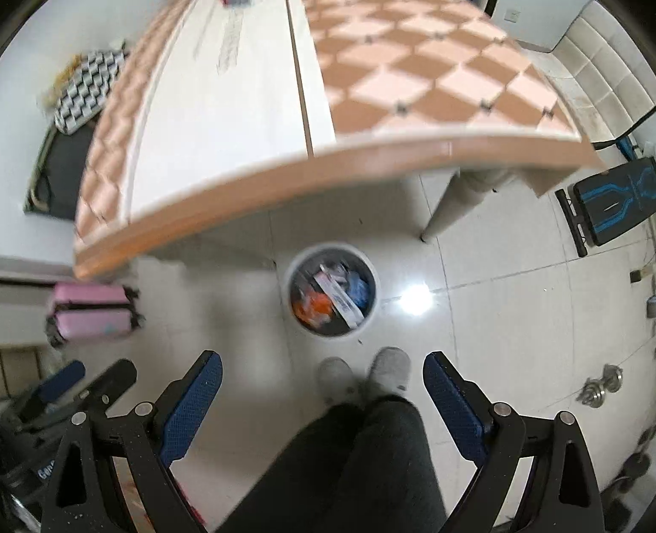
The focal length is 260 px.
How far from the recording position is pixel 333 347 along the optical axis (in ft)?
2.851

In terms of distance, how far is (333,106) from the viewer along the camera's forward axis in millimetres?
198

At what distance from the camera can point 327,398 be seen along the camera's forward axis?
2.602ft

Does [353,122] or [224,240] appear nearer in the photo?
[353,122]

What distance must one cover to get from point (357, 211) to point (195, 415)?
878 millimetres

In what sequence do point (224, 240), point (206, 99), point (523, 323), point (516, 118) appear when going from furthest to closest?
point (224, 240) > point (523, 323) > point (206, 99) > point (516, 118)

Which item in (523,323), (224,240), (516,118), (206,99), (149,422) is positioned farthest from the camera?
(224,240)

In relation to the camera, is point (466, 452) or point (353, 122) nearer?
point (466, 452)

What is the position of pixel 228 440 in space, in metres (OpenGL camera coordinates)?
(-0.430, -0.753, -0.898)

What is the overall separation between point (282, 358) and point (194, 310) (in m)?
0.435

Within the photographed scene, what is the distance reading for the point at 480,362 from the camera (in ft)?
2.524

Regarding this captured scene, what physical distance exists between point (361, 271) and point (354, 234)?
0.247m

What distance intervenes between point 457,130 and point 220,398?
1143mm

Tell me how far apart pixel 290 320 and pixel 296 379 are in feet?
0.724

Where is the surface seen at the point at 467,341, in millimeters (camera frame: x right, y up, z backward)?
(485, -254, -788)

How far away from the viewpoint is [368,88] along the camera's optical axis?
0.636ft

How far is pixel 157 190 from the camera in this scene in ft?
0.744

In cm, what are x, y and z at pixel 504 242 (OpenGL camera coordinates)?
(64.5, 9.5, -79.8)

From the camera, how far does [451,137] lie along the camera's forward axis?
6.95 inches

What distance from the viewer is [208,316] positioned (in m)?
0.973

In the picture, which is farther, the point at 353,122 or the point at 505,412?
the point at 353,122

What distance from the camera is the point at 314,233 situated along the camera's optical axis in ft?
3.033

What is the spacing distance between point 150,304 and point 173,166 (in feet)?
3.671
